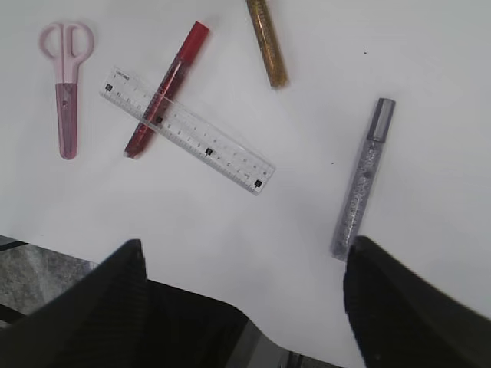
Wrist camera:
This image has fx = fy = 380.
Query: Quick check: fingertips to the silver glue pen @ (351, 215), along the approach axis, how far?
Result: 14.9 centimetres.
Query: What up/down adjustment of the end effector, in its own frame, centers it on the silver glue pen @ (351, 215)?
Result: Move the gripper 7.9 centimetres down.
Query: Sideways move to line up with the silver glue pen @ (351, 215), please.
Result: Around 8.6 centimetres to the right.
